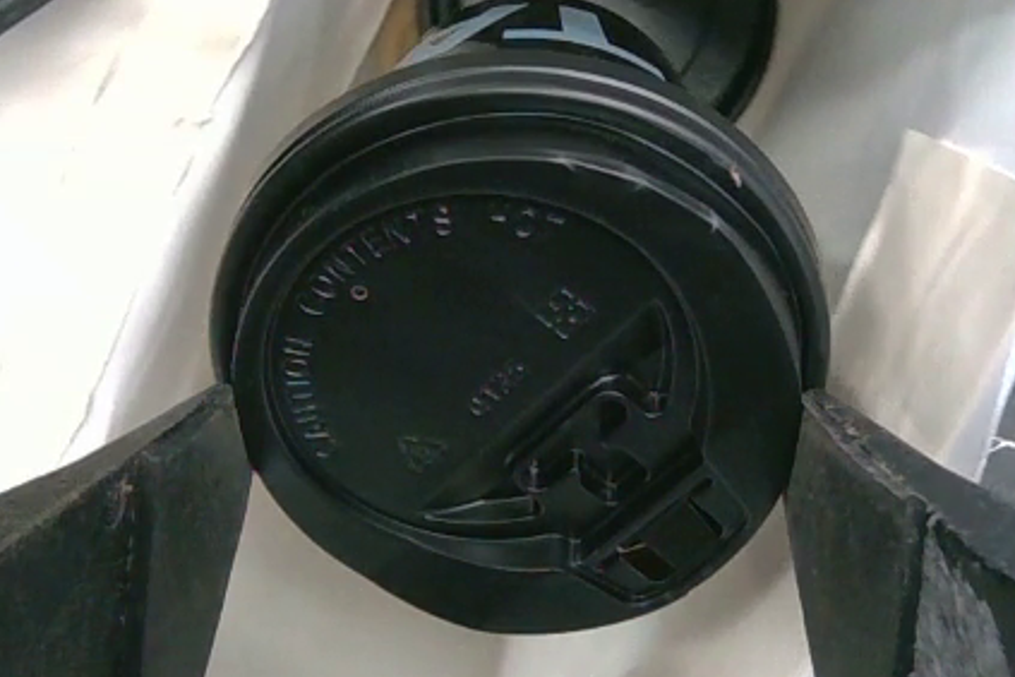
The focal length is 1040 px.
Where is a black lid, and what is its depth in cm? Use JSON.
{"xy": [519, 310], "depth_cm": 13.7}
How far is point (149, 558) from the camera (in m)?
0.109
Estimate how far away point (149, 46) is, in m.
0.148
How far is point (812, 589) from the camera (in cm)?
12.9
